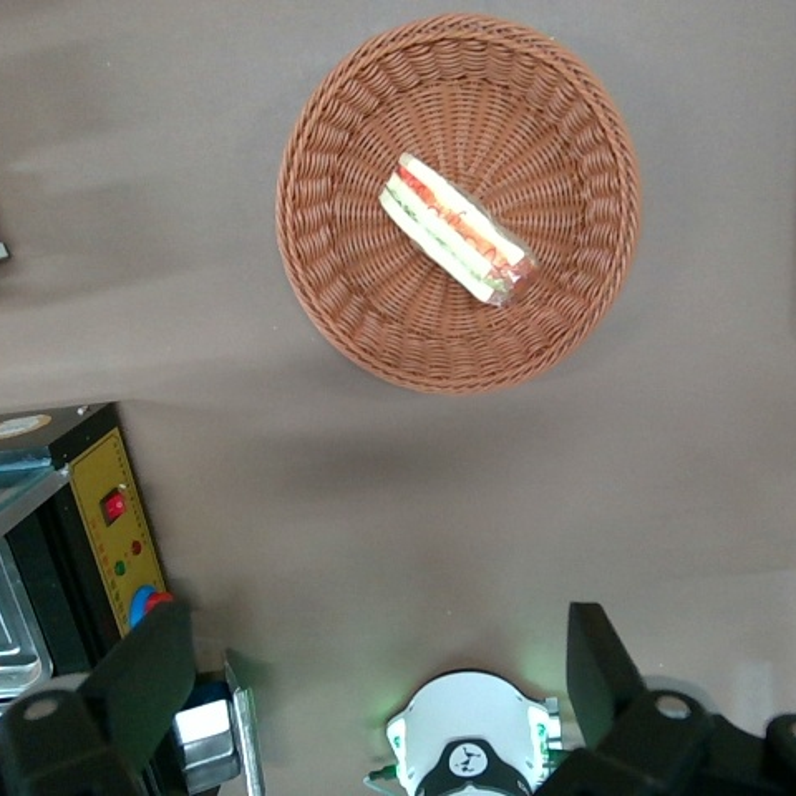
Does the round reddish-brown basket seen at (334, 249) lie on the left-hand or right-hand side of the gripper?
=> left
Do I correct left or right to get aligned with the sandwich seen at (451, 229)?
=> right
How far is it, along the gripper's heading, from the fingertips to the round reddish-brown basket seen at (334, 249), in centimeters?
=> 42.7
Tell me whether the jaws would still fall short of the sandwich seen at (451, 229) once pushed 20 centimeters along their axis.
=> yes
